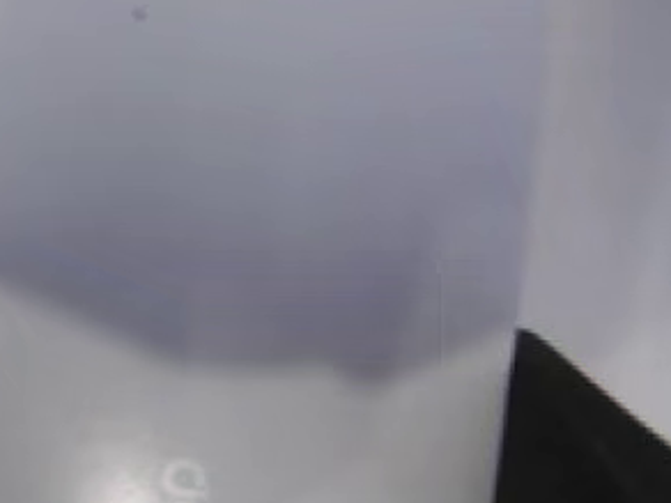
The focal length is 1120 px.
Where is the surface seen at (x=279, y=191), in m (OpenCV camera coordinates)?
(-0.005, -0.005, 0.103)

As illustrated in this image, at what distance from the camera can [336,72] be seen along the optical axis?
101 millimetres

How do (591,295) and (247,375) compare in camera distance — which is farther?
(591,295)

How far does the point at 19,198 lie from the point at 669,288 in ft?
0.440

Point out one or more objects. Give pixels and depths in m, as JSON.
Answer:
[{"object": "eraser", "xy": [187, 113], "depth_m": 0.099}]

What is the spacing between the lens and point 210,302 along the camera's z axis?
0.344 ft

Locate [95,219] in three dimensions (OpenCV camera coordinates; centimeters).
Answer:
(-2.2, -0.3, 10.1)

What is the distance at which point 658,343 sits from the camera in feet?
0.677

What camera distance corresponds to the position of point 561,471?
3.83 inches

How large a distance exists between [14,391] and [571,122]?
0.113 m

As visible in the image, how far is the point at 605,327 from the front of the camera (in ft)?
0.666

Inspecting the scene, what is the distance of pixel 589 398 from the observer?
0.344 feet

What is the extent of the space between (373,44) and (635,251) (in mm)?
110

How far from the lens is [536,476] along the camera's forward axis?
0.336ft

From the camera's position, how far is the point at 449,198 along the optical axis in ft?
0.349

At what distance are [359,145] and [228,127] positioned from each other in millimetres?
12

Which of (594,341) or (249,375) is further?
(594,341)
